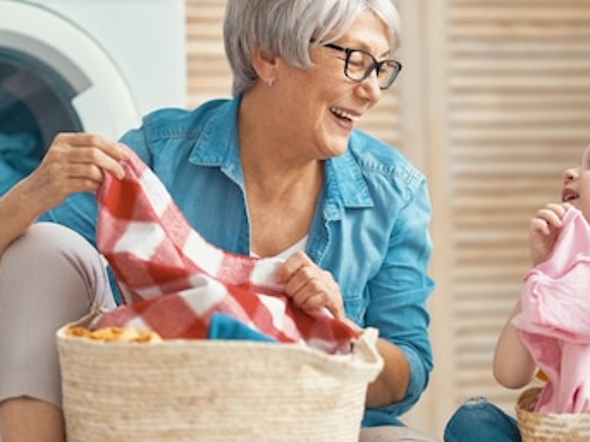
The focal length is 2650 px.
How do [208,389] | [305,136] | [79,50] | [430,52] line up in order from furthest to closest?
[430,52] → [79,50] → [305,136] → [208,389]

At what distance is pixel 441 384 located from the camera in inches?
196

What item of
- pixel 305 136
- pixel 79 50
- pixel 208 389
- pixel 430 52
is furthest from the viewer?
pixel 430 52

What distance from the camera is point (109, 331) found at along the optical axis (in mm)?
2850

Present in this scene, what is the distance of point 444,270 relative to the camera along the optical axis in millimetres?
4990

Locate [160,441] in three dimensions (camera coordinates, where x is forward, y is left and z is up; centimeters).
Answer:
(279, 14, -23)

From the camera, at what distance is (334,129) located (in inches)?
129

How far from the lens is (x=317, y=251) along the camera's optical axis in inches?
132

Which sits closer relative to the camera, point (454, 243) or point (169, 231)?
point (169, 231)

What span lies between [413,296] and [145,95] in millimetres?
868

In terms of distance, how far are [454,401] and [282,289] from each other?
196cm

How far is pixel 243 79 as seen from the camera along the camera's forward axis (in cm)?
340

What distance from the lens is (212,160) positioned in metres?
3.34

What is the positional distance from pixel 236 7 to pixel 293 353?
680 mm

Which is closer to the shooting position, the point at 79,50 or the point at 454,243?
the point at 79,50

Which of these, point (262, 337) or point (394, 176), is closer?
point (262, 337)

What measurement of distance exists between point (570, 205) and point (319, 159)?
1.10ft

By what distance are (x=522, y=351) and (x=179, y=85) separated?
111cm

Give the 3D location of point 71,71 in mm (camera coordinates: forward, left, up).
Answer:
(4070, 342, 229)

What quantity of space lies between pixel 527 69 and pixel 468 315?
0.48 m

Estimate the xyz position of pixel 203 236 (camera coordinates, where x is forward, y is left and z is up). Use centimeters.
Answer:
(335, 11, -2)

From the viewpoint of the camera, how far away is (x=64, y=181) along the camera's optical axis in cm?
298

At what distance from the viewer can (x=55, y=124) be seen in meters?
4.14
